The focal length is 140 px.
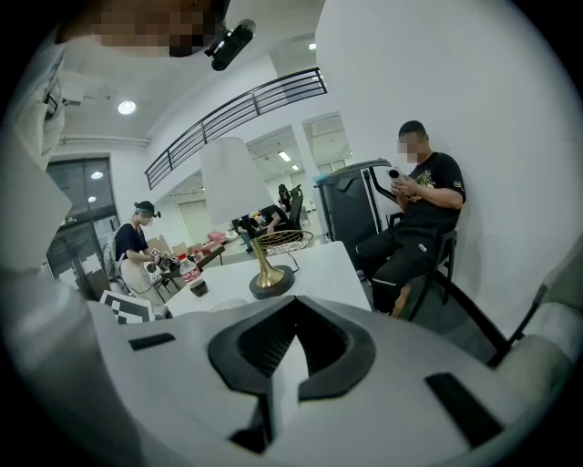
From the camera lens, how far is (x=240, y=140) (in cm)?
26.4

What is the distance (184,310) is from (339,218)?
3.903 feet

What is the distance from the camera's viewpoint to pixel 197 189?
4.515 metres

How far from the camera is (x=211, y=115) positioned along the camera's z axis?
8.098ft

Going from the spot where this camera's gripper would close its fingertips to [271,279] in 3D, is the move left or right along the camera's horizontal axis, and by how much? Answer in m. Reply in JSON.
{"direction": "left", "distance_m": 0.052}

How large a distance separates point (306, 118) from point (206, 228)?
19.109 feet

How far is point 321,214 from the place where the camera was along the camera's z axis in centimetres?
273.5

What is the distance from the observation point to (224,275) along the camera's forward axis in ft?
1.705

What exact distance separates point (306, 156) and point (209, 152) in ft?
8.486

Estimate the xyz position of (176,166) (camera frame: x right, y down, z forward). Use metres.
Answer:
(-3.347, -1.898, 3.005)

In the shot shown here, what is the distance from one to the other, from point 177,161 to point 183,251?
3186mm

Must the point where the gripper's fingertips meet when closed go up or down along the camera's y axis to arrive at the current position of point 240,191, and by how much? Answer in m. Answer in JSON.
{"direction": "up", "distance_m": 0.136}

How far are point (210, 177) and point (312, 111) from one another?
293.9cm

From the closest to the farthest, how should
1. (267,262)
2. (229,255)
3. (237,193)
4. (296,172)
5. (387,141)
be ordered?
(237,193), (267,262), (387,141), (229,255), (296,172)

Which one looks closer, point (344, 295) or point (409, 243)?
point (344, 295)

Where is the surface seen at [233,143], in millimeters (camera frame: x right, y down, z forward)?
(-127, -189, 248)

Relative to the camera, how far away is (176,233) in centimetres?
430.2

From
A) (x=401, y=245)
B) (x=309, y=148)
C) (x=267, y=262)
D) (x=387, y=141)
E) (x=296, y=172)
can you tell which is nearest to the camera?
(x=267, y=262)

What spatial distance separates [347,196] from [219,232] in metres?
6.317

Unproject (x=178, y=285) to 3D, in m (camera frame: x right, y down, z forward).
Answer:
(-2.422, 1.095, 2.320)

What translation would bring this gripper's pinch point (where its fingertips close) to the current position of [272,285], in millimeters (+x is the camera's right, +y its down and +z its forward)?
(-46, 79, 229)

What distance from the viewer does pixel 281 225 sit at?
1.900 m

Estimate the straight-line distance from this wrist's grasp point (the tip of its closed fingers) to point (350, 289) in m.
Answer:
0.213

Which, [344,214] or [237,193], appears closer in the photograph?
[237,193]

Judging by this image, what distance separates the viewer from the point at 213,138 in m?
2.662

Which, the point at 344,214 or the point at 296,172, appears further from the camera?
the point at 296,172

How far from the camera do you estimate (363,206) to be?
3.487 ft
